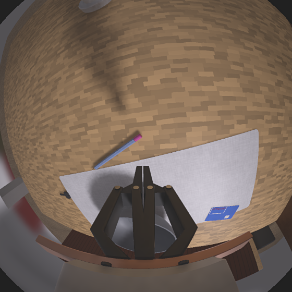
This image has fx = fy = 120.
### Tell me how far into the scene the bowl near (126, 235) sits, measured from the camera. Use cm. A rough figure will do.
26 cm.

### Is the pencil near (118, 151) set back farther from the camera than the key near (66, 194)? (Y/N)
N.

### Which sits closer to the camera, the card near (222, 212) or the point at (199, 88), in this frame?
The point at (199, 88).

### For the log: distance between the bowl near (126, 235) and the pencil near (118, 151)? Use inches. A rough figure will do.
10 in.

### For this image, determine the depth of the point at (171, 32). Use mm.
129 mm.

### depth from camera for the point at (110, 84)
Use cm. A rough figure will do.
18 cm.

